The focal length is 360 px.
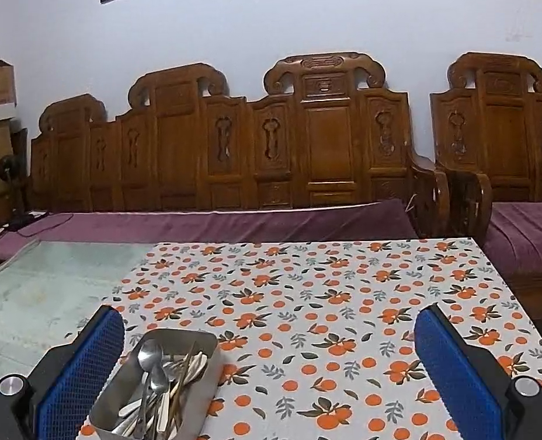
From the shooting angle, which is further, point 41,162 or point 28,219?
point 41,162

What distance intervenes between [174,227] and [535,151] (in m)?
1.587

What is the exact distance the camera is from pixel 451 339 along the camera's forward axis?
0.304ft

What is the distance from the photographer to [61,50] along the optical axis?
1671 millimetres

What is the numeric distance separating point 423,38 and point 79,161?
1.828 m

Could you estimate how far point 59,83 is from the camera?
1.736 metres

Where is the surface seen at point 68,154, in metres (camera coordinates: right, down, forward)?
(-1.140, -0.361, 1.777)

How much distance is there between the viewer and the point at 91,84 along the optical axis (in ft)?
5.573

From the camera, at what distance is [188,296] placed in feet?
2.300

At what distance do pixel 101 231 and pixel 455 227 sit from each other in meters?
1.393

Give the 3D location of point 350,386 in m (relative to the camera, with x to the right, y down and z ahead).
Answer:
(0.107, 0.225, 0.441)

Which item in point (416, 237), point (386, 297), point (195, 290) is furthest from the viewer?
point (416, 237)

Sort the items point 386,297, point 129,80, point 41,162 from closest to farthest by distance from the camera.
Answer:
1. point 386,297
2. point 129,80
3. point 41,162

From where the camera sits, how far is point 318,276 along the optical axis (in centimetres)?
73.7

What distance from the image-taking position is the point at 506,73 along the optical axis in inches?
48.58

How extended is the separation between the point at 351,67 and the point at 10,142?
2.000 metres

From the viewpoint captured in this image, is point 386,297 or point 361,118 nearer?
point 386,297

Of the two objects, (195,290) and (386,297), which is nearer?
(386,297)

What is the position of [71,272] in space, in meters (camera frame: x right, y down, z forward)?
(-0.525, 0.141, 0.839)

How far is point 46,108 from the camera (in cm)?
177.0

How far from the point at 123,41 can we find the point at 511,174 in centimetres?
197.0

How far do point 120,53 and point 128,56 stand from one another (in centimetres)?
5.7

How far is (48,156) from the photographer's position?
181.1cm
